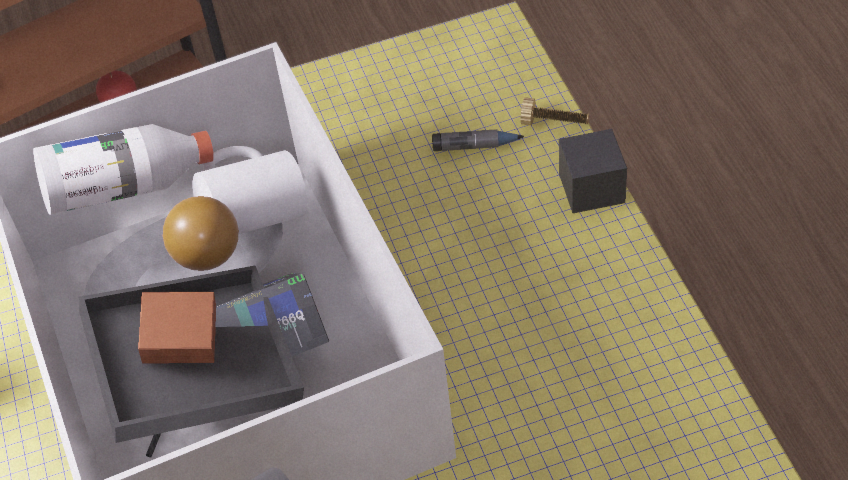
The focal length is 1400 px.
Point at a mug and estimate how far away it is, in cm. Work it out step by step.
Location: (254, 187)
Endpoints: (210, 196), (300, 172)
Size in pixels = sqrt((300 - 210)^2 + (196 - 172)^2) = 93 px
Physical size ≈ 8.8 cm
Depth = focal length * physical size / size in pixels = 1400 * 8.8 / 93 = 132.5 cm
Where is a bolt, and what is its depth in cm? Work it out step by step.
Location: (549, 114)
Endpoints: (521, 110), (588, 119)
Size in pixels = sqrt((588 - 521)^2 + (119 - 110)^2) = 68 px
Physical size ≈ 7.1 cm
Depth = focal length * physical size / size in pixels = 1400 * 7.1 / 68 = 146.2 cm
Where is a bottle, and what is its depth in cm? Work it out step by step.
Location: (116, 165)
Endpoints: (39, 181), (211, 144)
Size in pixels = sqrt((211 - 39)^2 + (181 - 144)^2) = 176 px
Physical size ≈ 16.1 cm
Depth = focal length * physical size / size in pixels = 1400 * 16.1 / 176 = 128.1 cm
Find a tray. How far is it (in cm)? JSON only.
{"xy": [187, 388], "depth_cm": 116.4}
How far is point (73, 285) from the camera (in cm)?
139.5
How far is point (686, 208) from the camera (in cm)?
246.1
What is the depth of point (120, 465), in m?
1.259
